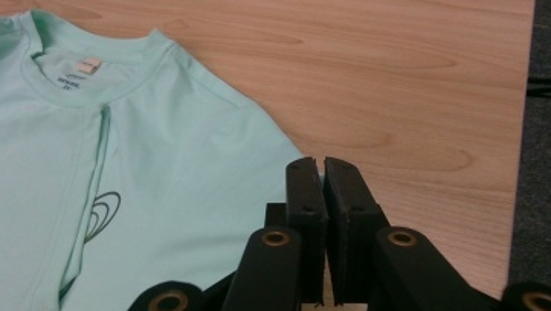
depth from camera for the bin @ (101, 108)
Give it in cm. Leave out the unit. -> No bin in this image.
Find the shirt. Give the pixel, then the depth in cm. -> (157, 169), 20.0cm
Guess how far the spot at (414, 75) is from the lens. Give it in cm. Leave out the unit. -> 19.7
